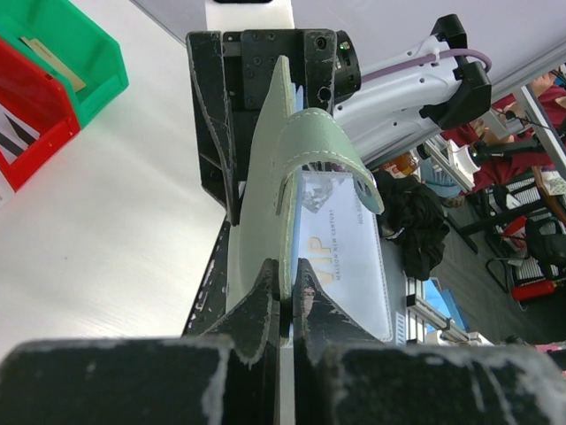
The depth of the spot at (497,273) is 389.6 centimeters.
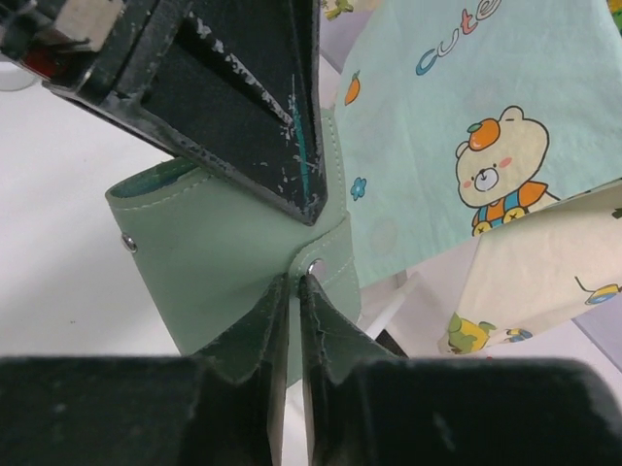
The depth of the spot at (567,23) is 27.0 centimeters.
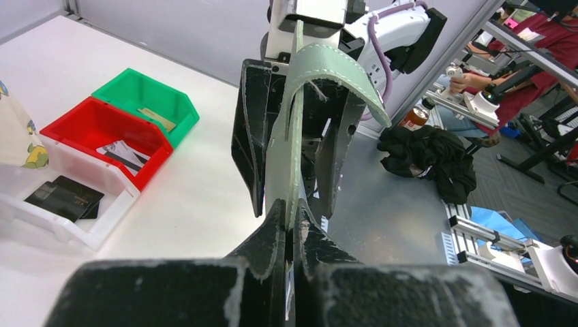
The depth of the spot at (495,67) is 92.9 centimeters.
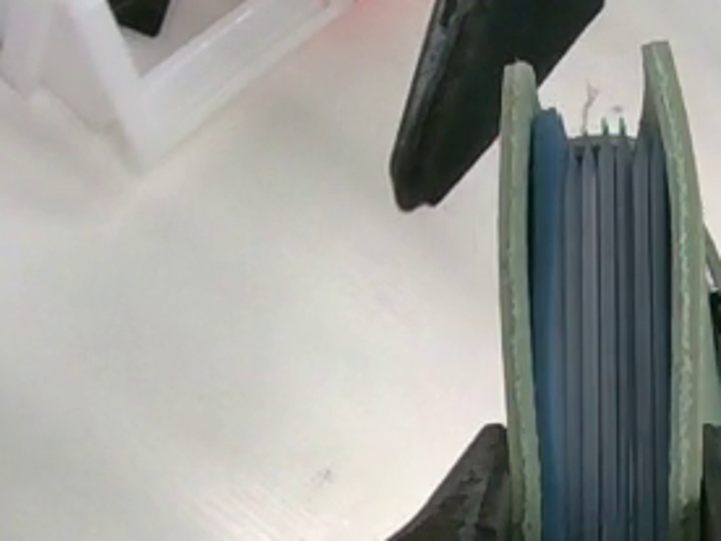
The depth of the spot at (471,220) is 50.0 centimeters.
